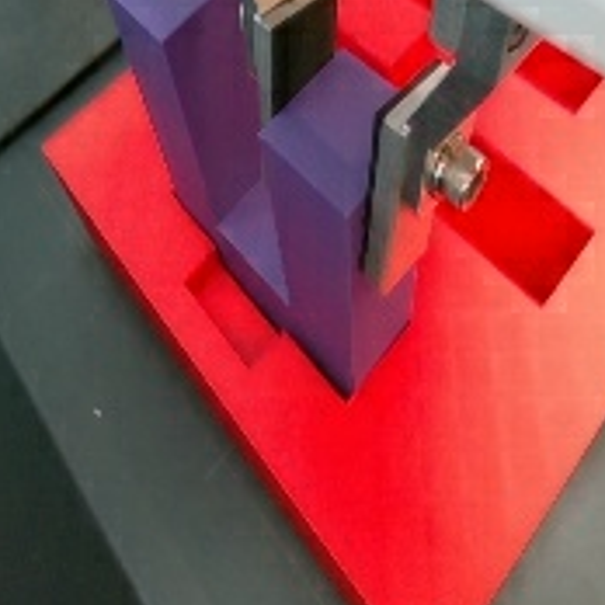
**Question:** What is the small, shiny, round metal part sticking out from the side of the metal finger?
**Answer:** A bolt

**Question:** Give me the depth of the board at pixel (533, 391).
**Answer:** 17.9 cm

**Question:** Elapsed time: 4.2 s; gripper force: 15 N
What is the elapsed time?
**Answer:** 4.2 s

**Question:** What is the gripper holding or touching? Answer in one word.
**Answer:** Block

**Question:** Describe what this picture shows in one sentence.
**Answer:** Metal gripper fingers hold a purple U-shaped block at a red board with rectangular cutouts, which rests on a dark grey surface.

